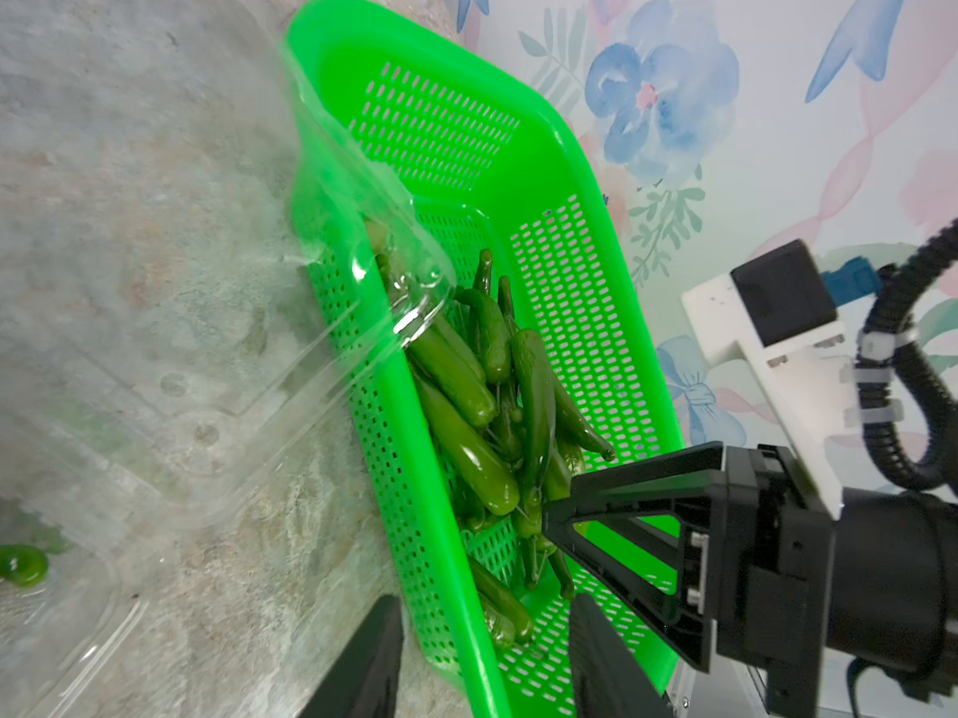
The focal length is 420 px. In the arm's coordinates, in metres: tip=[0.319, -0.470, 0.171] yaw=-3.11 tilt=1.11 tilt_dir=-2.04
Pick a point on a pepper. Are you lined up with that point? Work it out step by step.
Pepper: pixel (481, 469)
Where the gripper would land if it went straight down: (257, 593)
Offset right in the image: about 0.082 m
Offset up in the image: about 0.056 m
Image right, in the arm's axes = (cos(yaw), sin(yaw)) = (cos(-3.11), sin(-3.11)) = (-1.000, -0.032)
Image up, in the arm's axes = (-sin(yaw), cos(yaw)) = (0.032, -1.000)
Move = offset right * image right + offset up * image up = 0.082 * (-1.000, -0.032) + 0.056 * (0.032, -1.000) = (-0.080, -0.059) m
Target = tip + move = (0.319, -0.470) + (-0.080, -0.059) = (0.239, -0.529) m
Distance to move = sqrt((-0.080)^2 + (-0.059)^2) = 0.099 m
Lined up (within 0.02 m)? 0.099 >= 0.02, so no
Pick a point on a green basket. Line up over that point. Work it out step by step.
Green basket: pixel (485, 156)
Where the gripper would land if it went straight down: (257, 593)
Offset right in the image: about 0.091 m
Offset up in the image: about 0.298 m
Image right, in the arm's axes = (cos(yaw), sin(yaw)) = (cos(-3.11), sin(-3.11)) = (-1.000, -0.032)
Image up, in the arm's axes = (-sin(yaw), cos(yaw)) = (0.032, -1.000)
Move = offset right * image right + offset up * image up = 0.091 * (-1.000, -0.032) + 0.298 * (0.032, -1.000) = (-0.081, -0.301) m
Target = tip + move = (0.319, -0.470) + (-0.081, -0.301) = (0.238, -0.771) m
Distance to move = sqrt((-0.081)^2 + (-0.301)^2) = 0.312 m
Lined up to begin with (within 0.02 m)? 0.312 >= 0.02, so no
